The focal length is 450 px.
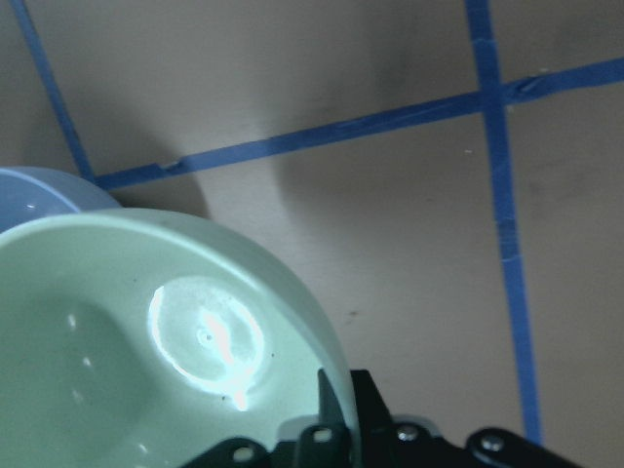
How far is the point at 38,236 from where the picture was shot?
13.0cm

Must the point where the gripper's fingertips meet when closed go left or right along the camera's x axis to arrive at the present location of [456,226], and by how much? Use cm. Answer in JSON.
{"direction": "right", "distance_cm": 6.4}

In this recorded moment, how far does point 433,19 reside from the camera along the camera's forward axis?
20.9 cm

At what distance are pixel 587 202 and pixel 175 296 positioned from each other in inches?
7.76

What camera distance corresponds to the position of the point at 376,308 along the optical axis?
27.3 cm

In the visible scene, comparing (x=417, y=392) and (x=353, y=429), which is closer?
(x=353, y=429)

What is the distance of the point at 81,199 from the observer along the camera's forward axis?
0.238 m

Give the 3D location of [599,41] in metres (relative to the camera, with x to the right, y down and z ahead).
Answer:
(0.124, -0.084, 0.195)

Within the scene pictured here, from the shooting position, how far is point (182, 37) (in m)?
0.242

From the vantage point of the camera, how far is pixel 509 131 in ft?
0.715

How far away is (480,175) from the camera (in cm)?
22.9

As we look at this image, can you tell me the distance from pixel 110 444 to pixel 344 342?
148mm

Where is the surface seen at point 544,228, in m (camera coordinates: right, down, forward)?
(0.117, -0.003, 0.231)

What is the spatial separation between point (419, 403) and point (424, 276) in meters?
0.091

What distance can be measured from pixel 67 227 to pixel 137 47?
161 mm

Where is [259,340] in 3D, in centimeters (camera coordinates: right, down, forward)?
(-2.3, 4.5, 18.9)

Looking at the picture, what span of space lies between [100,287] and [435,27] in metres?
0.183

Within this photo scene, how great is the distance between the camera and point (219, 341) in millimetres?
193

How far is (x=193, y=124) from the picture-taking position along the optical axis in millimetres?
259

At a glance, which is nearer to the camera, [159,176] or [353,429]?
[353,429]

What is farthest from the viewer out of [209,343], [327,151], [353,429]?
[327,151]

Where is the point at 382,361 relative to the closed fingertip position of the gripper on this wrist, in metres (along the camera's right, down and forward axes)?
(0.031, 0.023, 0.126)

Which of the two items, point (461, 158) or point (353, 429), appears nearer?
point (353, 429)

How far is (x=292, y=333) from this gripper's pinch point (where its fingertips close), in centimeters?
3.2

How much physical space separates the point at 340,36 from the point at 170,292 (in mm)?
145

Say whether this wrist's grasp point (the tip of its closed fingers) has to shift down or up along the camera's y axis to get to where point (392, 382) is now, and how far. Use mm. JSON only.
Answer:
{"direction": "down", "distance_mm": 37}

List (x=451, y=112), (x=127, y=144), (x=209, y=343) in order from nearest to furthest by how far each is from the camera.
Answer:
(x=209, y=343) → (x=451, y=112) → (x=127, y=144)
